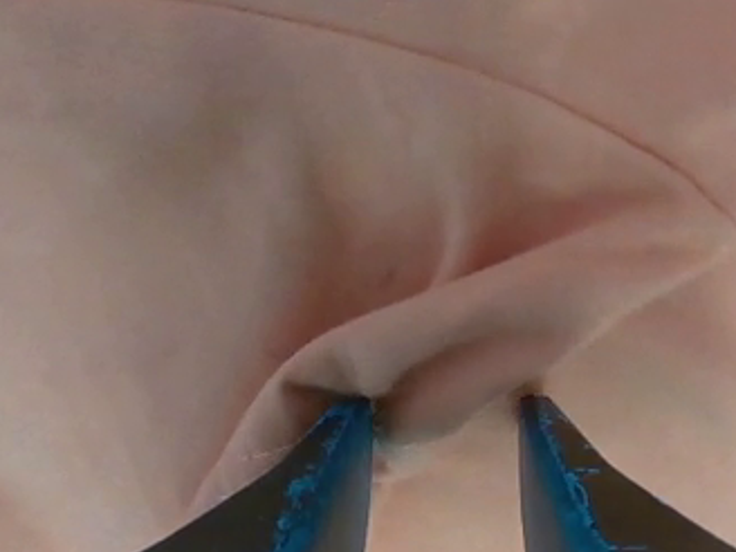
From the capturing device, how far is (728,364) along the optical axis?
134 mm

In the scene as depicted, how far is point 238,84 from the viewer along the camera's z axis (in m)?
0.131

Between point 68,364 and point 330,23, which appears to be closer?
point 330,23

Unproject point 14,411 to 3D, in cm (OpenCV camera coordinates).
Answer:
(-6.7, 2.6, 17.2)

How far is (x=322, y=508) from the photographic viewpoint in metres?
0.099

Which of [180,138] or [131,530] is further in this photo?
[131,530]

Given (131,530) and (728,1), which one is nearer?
(728,1)

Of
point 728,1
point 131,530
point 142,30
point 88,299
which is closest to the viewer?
point 728,1

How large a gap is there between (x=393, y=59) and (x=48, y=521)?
4.84 inches

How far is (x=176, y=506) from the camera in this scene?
0.175 meters

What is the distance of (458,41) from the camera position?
0.396 feet

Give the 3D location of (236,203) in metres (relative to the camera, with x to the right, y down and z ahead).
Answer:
(-0.020, -0.011, 0.139)

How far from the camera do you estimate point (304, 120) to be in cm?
13.1

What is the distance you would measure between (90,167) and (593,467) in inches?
3.55

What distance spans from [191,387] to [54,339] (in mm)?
26

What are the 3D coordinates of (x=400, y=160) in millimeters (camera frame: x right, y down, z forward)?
(5, -17, 130)

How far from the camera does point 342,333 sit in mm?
143

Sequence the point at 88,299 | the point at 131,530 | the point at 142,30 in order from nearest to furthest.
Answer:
the point at 142,30, the point at 88,299, the point at 131,530

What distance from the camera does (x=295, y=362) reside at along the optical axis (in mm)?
147

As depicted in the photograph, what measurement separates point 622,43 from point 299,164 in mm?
50

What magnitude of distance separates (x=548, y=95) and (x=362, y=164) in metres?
0.029

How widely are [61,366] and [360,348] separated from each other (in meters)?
0.058

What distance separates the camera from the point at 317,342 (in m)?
0.145
